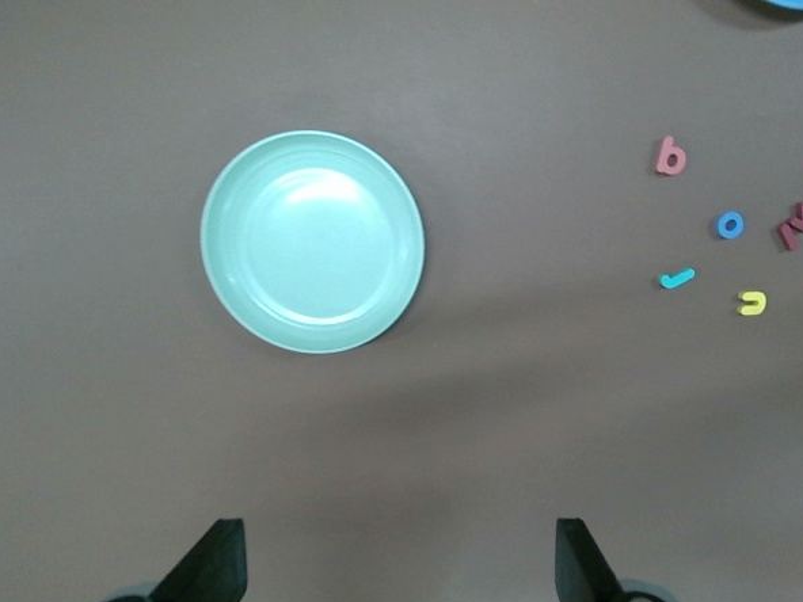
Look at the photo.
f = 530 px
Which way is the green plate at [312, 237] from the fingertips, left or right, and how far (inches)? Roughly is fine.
4 inches left

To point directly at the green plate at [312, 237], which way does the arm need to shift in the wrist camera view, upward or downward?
up

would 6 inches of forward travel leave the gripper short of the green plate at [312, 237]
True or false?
true

